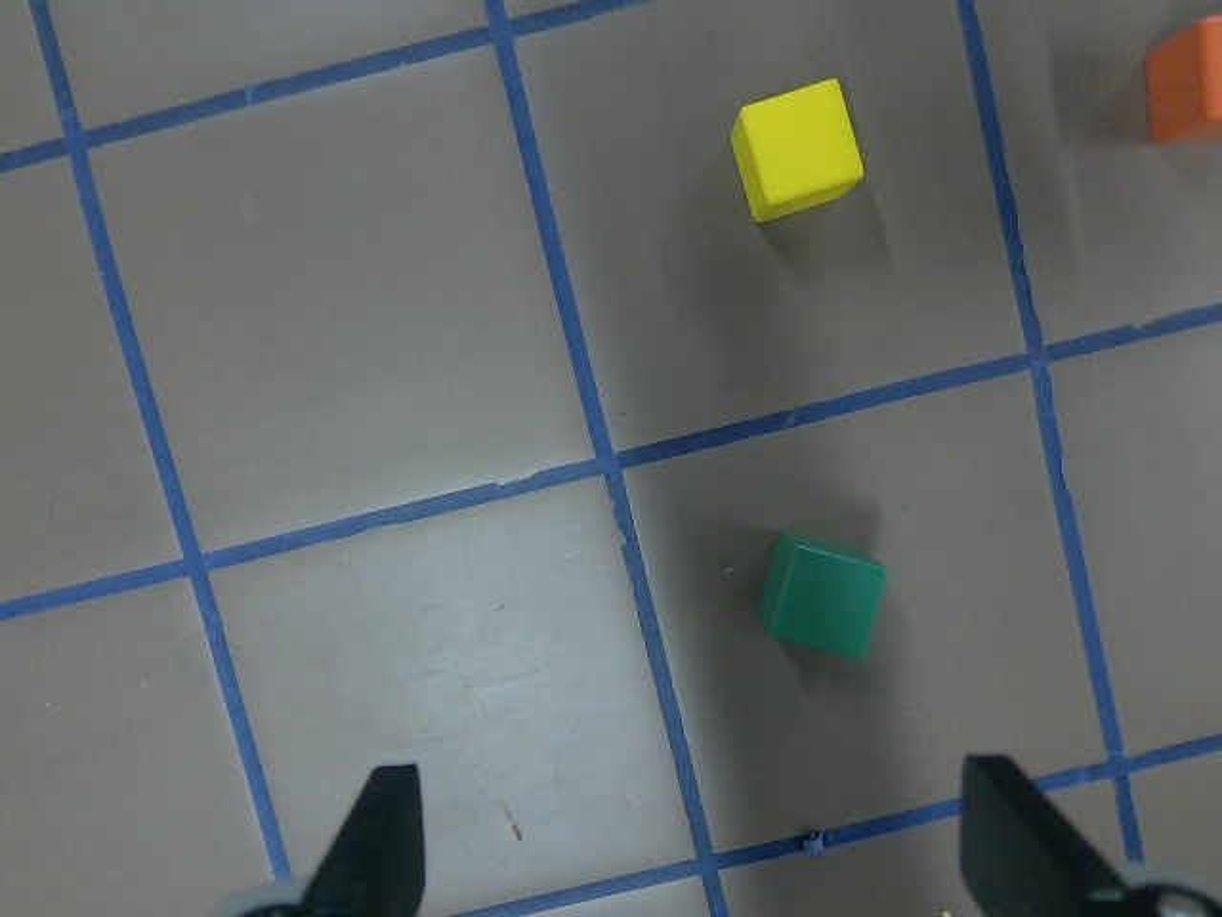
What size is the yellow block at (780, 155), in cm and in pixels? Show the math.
Real span ≈ 5.7 cm
Opposite edges: (740, 168), (853, 132)
Span in the image = √((853 − 740)² + (168 − 132)²) = 119 px
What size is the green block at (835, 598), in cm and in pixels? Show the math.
Real span ≈ 5.8 cm
Opposite edges: (766, 581), (877, 609)
Span in the image = √((877 − 766)² + (609 − 581)²) = 114 px
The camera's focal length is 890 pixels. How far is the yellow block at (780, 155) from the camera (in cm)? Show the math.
Depth = focal length × real span ÷ span in the image = 890 × 5.7 ÷ 119 = 42.6 cm
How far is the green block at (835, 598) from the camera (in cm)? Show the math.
Depth = focal length × real span ÷ span in the image = 890 × 5.8 ÷ 114 = 45.3 cm
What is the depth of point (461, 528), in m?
0.498
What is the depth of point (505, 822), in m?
0.518
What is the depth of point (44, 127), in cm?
46.8
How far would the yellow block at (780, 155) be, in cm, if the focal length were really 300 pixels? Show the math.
Depth = focal length × real span ÷ span in the image = 300 × 5.7 ÷ 119 = 14.4 cm
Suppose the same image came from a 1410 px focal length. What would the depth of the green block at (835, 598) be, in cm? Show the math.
Depth = focal length × real span ÷ span in the image = 1410 × 5.8 ÷ 114 = 71.7 cm
